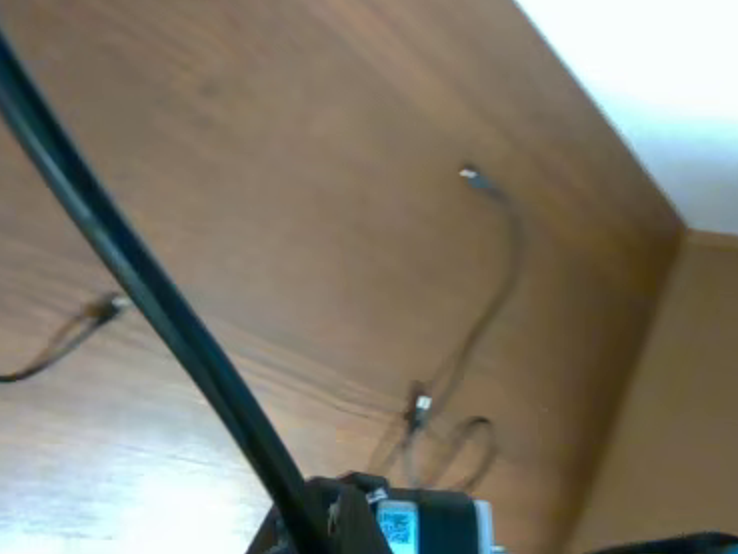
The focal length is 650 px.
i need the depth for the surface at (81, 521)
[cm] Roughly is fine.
43 cm.
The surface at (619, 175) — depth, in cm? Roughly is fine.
I'd estimate 84 cm.
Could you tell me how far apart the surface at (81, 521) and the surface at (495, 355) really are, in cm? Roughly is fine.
It comes to 46 cm.
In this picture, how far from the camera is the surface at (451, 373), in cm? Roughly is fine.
Close to 68 cm.
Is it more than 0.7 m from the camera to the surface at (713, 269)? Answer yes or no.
Yes
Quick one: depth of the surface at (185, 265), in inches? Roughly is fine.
Roughly 18 in.
